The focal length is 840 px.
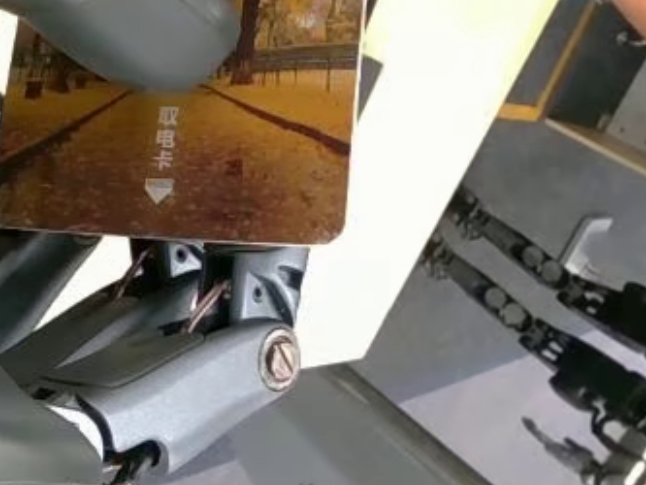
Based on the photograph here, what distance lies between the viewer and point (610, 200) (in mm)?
3739

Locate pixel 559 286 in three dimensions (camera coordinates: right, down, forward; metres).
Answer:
(0.640, 0.114, 2.415)

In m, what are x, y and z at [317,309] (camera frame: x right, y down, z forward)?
(-0.006, 0.044, 0.572)

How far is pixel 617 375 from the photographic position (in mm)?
2245

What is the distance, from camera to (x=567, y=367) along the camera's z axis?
2.327 m

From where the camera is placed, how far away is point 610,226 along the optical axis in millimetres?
3859

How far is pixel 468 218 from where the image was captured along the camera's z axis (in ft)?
7.964

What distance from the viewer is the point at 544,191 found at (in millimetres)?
3173

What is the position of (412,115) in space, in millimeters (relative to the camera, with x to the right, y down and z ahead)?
(53, -79, 522)

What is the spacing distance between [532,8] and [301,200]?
1.584 ft

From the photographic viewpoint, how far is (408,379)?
3071 mm

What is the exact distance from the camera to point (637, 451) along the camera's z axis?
2.223 meters

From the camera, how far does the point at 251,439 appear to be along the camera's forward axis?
1.604 meters
